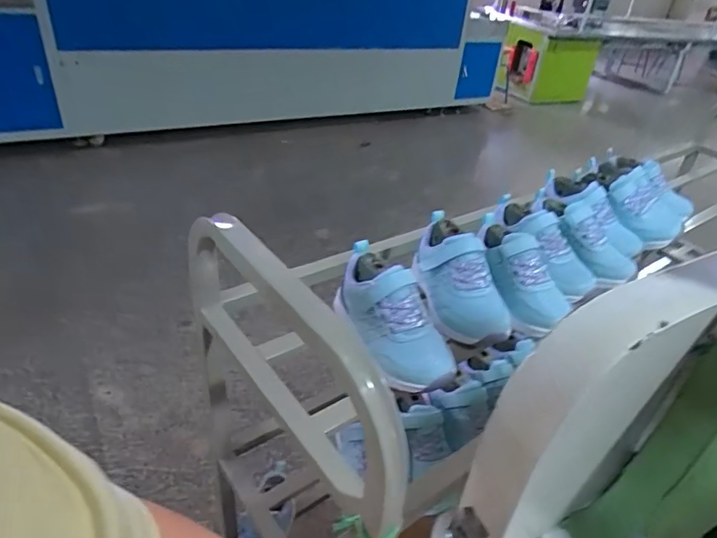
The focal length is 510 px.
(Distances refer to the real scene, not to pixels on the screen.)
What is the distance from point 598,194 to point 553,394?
47.6 centimetres

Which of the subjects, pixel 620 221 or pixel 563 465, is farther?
pixel 620 221

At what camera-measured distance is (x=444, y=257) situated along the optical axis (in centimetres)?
52.5

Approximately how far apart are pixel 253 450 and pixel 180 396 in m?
1.226

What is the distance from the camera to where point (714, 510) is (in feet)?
1.124

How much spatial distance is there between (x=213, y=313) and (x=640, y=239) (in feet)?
1.813

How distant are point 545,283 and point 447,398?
226 mm

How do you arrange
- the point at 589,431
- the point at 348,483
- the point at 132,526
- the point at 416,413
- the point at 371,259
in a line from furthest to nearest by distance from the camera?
the point at 416,413 → the point at 371,259 → the point at 348,483 → the point at 589,431 → the point at 132,526

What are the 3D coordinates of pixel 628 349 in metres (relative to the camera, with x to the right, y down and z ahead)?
(0.147, 0.044, 0.267)

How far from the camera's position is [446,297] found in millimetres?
517

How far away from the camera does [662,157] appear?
103.9 centimetres

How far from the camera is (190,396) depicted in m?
1.795

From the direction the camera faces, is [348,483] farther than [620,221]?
No

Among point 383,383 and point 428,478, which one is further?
point 428,478

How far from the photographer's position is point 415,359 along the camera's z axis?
43.7 centimetres

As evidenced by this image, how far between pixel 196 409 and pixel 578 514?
1.557 m

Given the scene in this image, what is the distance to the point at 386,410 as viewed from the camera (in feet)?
1.101

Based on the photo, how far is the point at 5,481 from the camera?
24.6cm

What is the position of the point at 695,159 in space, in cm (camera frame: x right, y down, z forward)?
(80.0, -26.0, 115.8)

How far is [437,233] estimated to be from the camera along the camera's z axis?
0.559 m

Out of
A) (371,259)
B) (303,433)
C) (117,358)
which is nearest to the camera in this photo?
(303,433)

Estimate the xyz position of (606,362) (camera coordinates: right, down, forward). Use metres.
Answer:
(0.135, 0.051, 0.268)

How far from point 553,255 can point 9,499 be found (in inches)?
20.37
